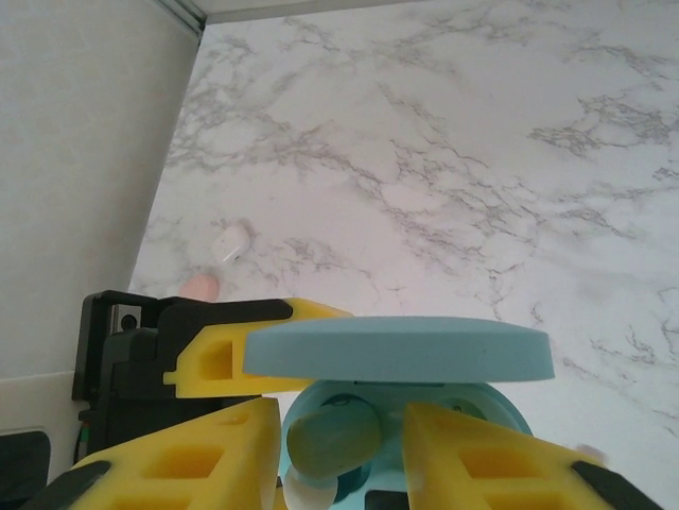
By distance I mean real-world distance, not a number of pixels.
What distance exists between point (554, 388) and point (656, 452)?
3.34 inches

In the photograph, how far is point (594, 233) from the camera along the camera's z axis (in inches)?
15.25

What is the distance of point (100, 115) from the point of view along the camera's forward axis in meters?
0.646

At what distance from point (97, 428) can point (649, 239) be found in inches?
16.96

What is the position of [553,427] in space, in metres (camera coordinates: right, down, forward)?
(0.193, 0.157, 0.375)

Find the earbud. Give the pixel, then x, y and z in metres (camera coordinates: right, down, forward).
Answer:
(334, 441), at (-0.001, 0.041, 0.090)

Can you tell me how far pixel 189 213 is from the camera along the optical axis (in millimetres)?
641

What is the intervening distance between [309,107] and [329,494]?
0.543 meters

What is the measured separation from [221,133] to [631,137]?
53.1 centimetres

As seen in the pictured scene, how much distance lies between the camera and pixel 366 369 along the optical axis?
2.55 inches

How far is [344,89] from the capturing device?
550 mm

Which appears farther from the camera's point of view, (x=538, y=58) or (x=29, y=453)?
(x=538, y=58)

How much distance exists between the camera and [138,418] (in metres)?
0.129

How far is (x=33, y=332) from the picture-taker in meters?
0.615

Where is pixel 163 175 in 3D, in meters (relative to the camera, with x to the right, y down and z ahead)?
(-0.294, -0.131, 0.685)

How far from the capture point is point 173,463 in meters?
0.070

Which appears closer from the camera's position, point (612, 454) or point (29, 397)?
point (29, 397)

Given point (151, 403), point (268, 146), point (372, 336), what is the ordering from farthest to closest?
point (268, 146), point (151, 403), point (372, 336)
